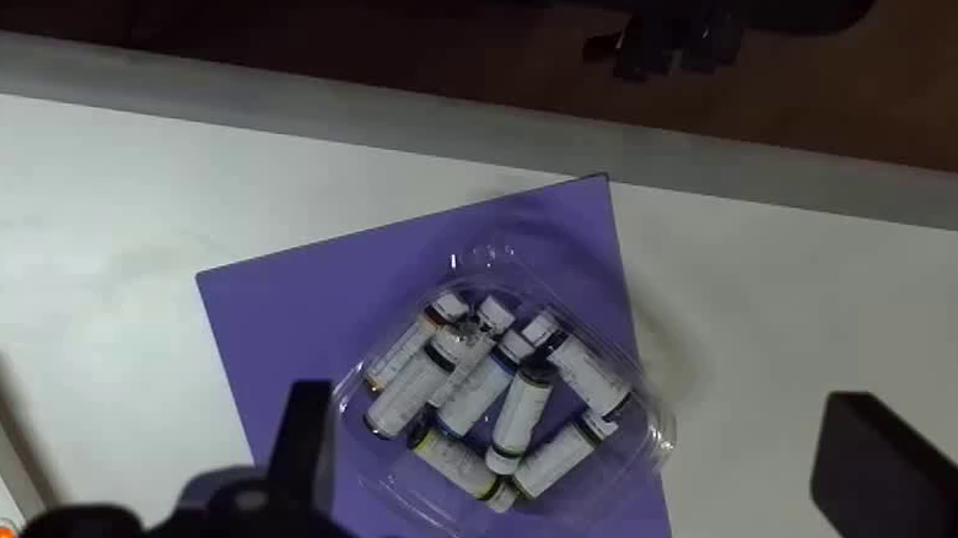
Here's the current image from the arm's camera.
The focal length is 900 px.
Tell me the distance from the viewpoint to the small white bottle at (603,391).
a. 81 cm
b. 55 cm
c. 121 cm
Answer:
b. 55 cm
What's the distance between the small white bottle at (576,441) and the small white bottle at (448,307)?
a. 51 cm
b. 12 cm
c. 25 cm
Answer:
b. 12 cm
